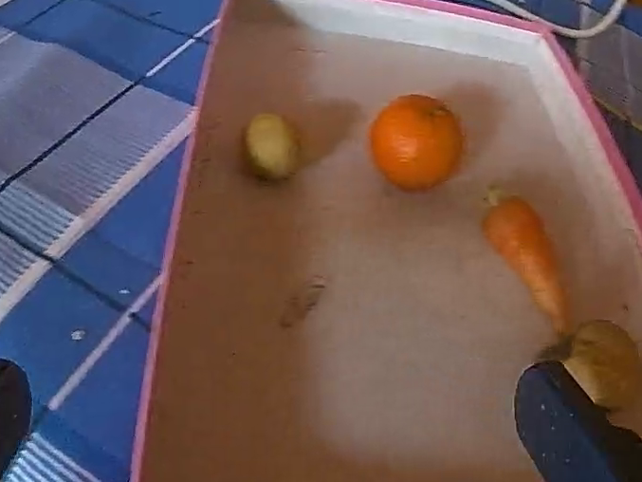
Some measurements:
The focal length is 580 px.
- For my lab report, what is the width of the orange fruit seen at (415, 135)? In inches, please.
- My estimate is 1.5in.
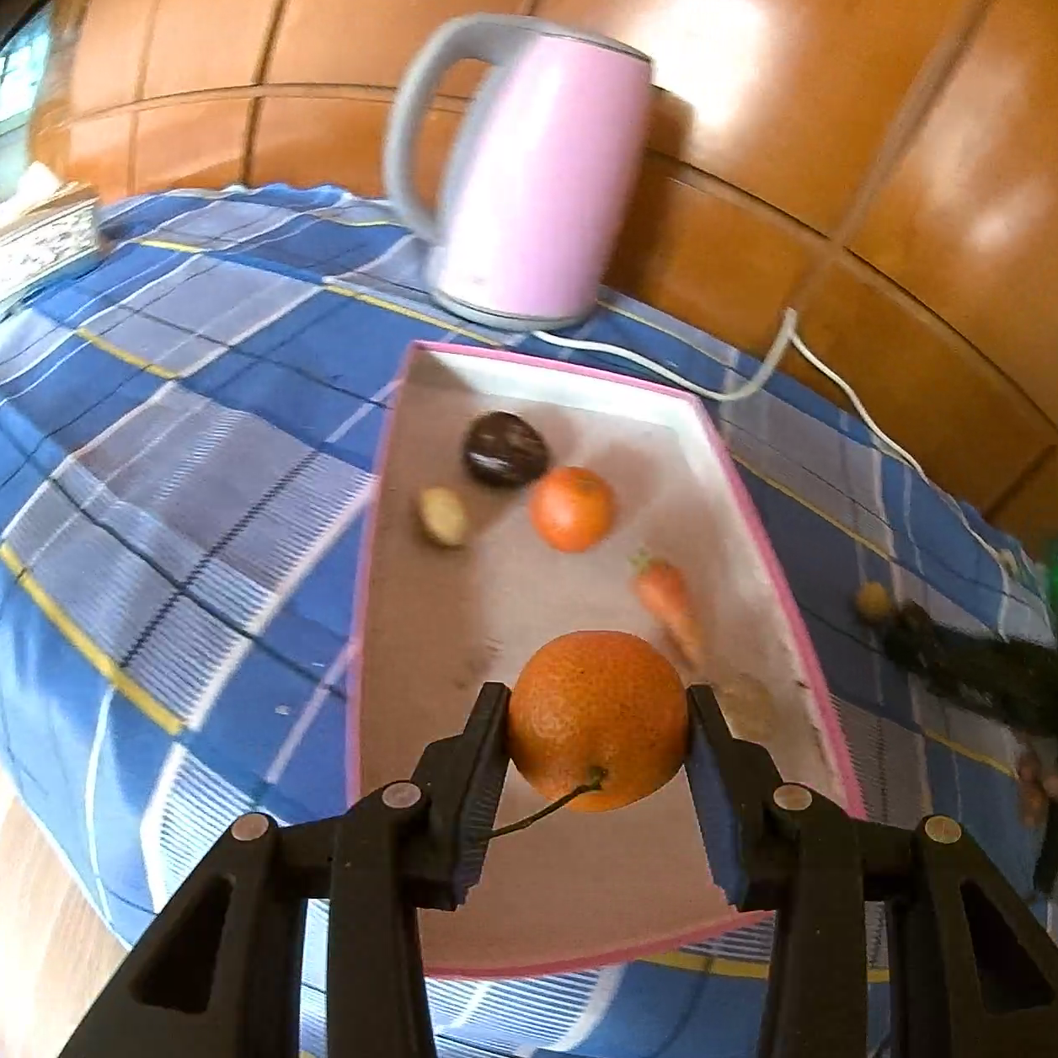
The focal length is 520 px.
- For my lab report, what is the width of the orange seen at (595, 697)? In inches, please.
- My estimate is 1.4in.
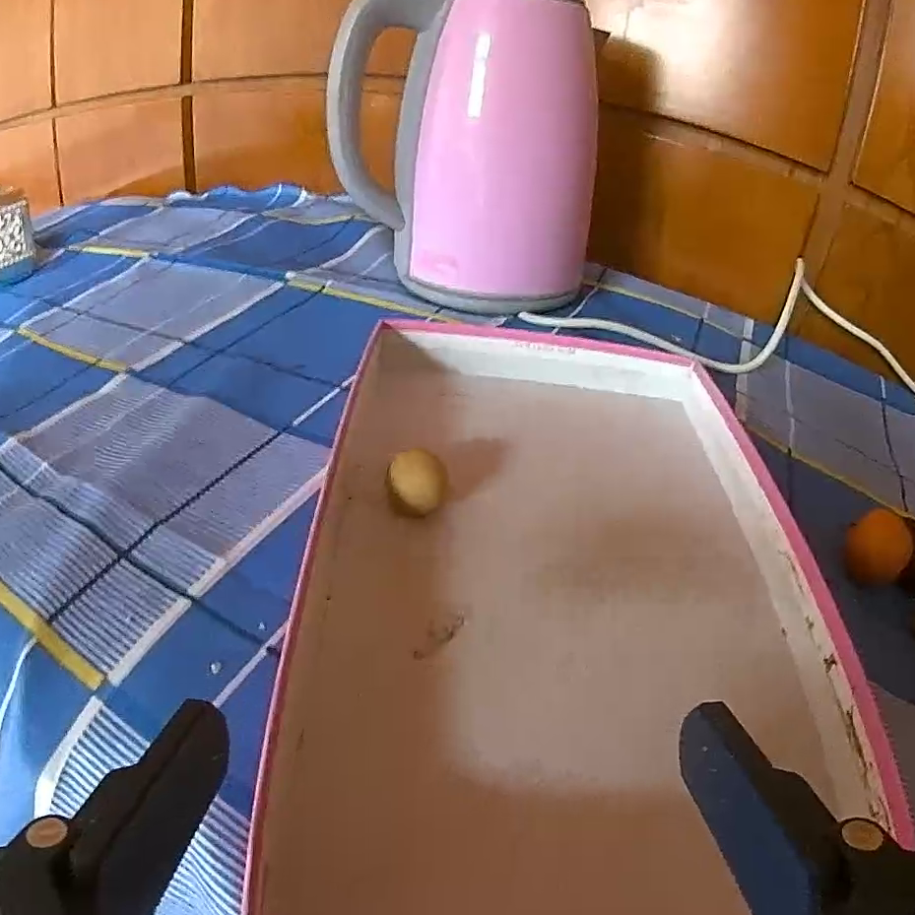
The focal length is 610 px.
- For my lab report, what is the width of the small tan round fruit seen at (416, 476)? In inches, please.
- My estimate is 0.9in.
